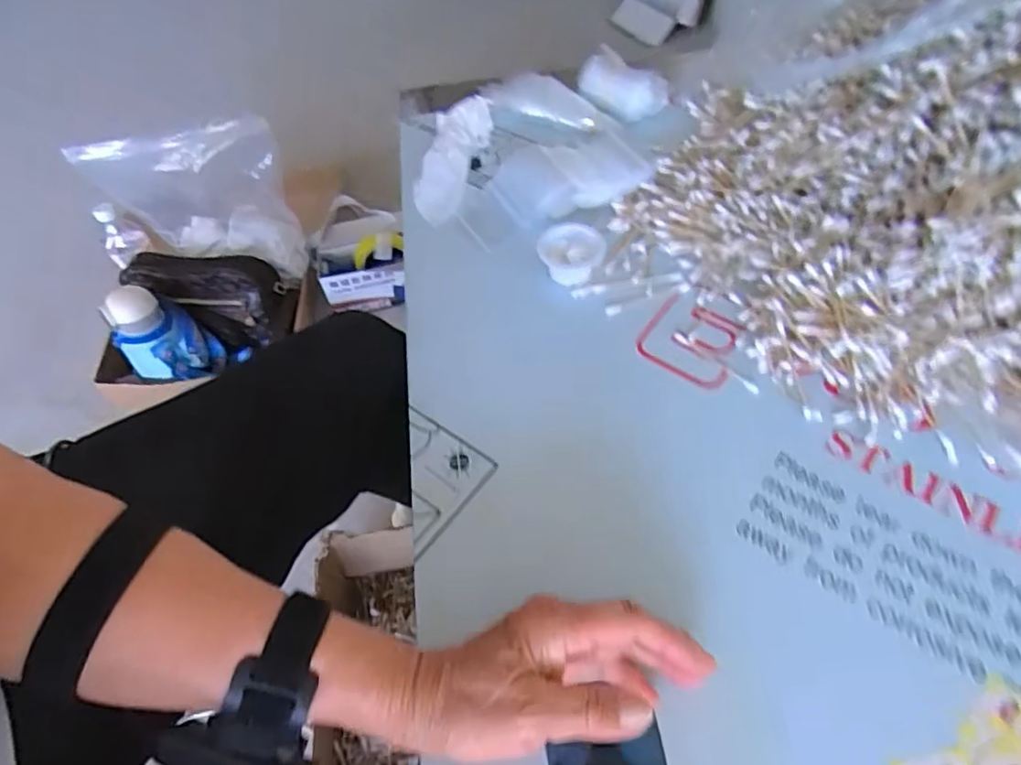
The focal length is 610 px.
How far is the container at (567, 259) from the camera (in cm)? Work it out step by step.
Opposite edges: (536, 250), (606, 250)
True span ≈ 5.9 cm
Apparent span = 606 - 536 = 70 px
Distance from the camera = focal length * true span / apparent span = 610 * 5.9 / 70 = 51.4 cm
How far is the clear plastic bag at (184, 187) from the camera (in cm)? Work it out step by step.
Opposite edges: (62, 152), (277, 152)
True span ≈ 34.6 cm
Apparent span = 277 - 62 = 215 px
Distance from the camera = focal length * true span / apparent span = 610 * 34.6 / 215 = 98.2 cm
